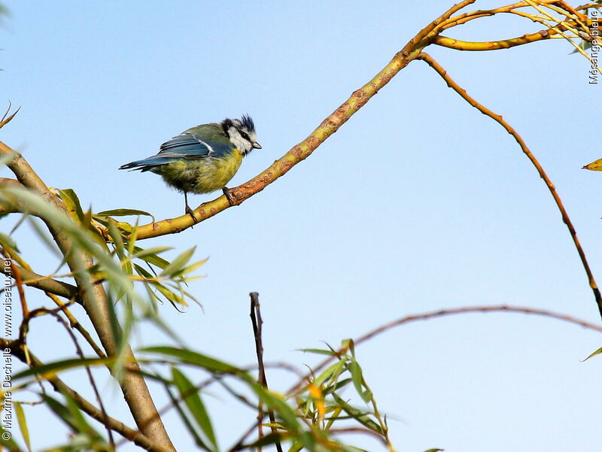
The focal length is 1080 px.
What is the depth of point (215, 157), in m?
0.81
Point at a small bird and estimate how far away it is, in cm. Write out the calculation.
Location: (202, 157)
Edges: (119, 168), (256, 134)
Size in pixels = √((256 − 119)² + (168 − 134)²) = 141 px
Actual size ≈ 10.6 cm
Distance from the camera = focal length × actual size / size in pixels = 1080 × 10.6 / 141 = 81.2 cm
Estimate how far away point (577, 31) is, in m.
0.50
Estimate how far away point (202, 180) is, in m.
0.80
